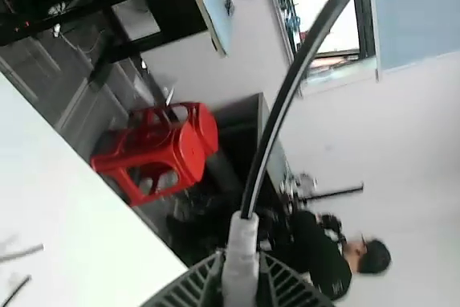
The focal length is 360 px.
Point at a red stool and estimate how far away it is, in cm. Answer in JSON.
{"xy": [157, 148], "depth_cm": 172.5}
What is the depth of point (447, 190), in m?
3.14
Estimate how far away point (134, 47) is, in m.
1.97
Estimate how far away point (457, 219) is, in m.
2.94
